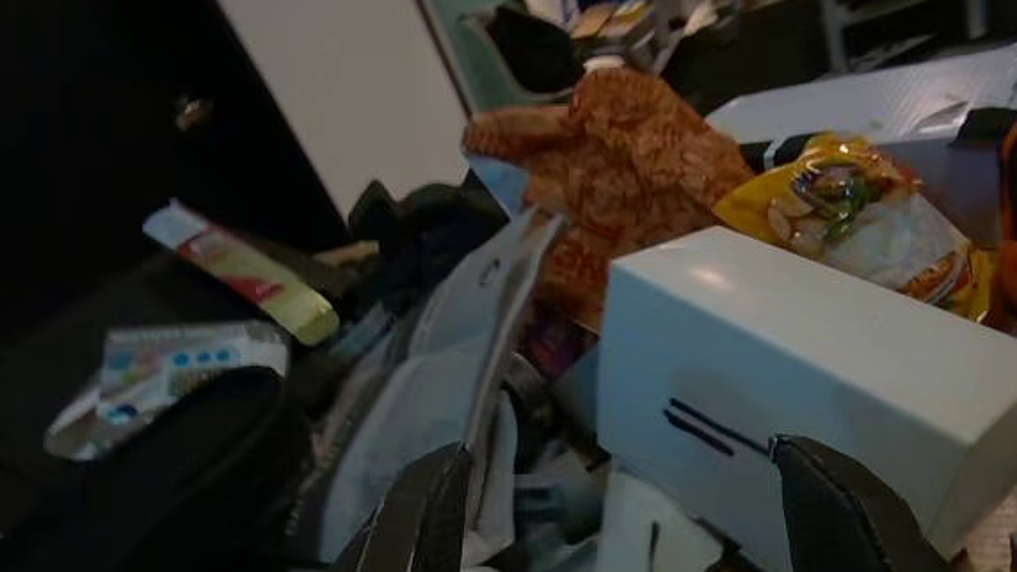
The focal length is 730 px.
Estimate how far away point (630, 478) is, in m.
0.209
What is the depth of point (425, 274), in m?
0.409
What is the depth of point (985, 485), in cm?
14.9
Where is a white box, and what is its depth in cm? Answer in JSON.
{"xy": [800, 386], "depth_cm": 15.3}
